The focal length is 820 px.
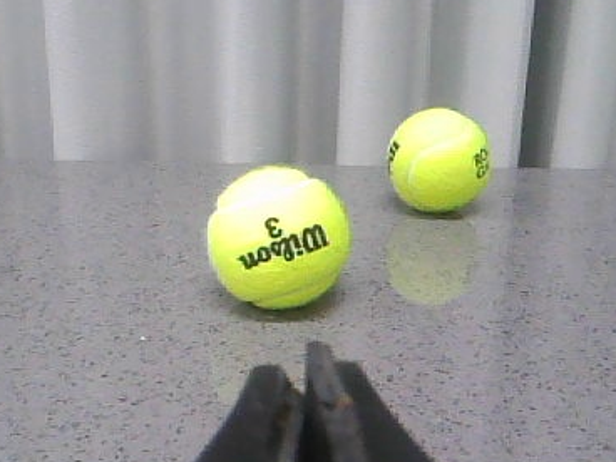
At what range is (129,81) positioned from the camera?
2.182ft

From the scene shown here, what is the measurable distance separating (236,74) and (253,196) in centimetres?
28.9

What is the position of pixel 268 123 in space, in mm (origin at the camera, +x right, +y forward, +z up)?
(-32, 672, 89)

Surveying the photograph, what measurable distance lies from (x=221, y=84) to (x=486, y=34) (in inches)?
8.34

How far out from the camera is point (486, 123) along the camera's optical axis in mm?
669

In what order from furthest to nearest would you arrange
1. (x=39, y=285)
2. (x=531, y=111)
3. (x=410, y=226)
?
(x=531, y=111) → (x=410, y=226) → (x=39, y=285)

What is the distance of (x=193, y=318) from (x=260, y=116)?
31.0 cm

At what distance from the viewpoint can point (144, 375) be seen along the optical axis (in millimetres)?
334

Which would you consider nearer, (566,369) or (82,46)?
(566,369)

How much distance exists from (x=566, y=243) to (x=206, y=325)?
23.7 centimetres

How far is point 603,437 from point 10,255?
32.6 cm

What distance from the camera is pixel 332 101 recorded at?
2.208 ft

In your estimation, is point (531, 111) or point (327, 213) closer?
point (327, 213)

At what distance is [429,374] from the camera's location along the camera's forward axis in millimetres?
340

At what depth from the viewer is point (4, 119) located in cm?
68.3

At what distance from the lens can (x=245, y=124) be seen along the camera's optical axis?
66.1 cm

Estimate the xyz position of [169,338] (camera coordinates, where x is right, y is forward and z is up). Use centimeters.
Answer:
(-6.2, 36.5, -4.8)

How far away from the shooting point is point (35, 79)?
2.162 ft

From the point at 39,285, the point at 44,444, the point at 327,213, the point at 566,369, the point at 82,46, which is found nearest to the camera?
the point at 44,444

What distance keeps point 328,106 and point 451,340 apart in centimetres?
34.5

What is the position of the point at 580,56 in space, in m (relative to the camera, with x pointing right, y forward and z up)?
(0.215, 0.653, 0.138)

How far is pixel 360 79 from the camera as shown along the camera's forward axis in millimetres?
652

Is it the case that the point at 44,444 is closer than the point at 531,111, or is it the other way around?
the point at 44,444
